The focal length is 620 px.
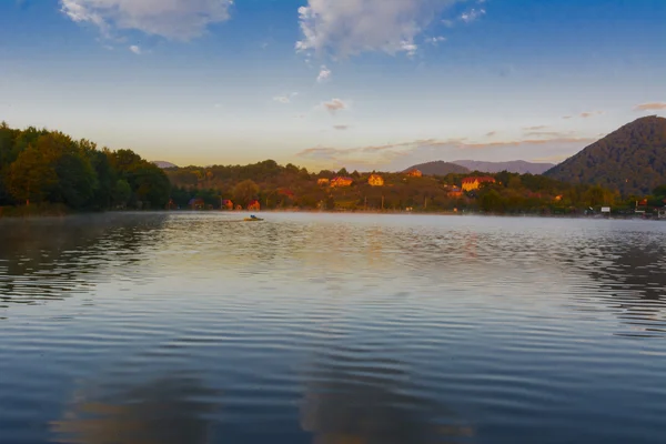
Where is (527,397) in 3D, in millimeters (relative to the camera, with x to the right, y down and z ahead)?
(3638, 3286, 11586)

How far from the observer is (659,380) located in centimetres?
1309

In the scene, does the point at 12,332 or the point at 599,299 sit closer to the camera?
the point at 12,332

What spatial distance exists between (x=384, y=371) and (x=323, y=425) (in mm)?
3659

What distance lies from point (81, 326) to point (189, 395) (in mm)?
7838

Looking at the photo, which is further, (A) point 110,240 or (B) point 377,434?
(A) point 110,240

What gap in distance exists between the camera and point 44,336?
646 inches

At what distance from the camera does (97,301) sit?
22641mm

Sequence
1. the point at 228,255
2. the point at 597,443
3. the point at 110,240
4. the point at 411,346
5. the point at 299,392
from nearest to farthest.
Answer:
the point at 597,443 < the point at 299,392 < the point at 411,346 < the point at 228,255 < the point at 110,240

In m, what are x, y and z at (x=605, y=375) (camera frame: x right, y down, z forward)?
(5.92, 3.34, 13.47)

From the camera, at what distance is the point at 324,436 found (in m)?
9.56

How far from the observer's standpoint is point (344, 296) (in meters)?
25.1

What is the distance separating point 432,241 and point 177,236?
1131 inches

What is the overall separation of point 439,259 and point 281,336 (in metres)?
29.7

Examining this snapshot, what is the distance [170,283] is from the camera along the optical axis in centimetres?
2822

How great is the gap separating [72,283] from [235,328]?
12.9m

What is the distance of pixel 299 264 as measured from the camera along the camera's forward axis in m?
39.2

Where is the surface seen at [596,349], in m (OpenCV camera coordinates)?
(6.86, 3.31, 16.14)

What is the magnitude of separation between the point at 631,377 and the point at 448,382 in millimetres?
4056

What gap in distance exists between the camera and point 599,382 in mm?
12914

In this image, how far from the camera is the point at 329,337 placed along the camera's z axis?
55.8 ft

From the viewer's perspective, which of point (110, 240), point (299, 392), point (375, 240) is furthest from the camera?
point (375, 240)

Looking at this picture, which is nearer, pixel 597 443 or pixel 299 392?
pixel 597 443
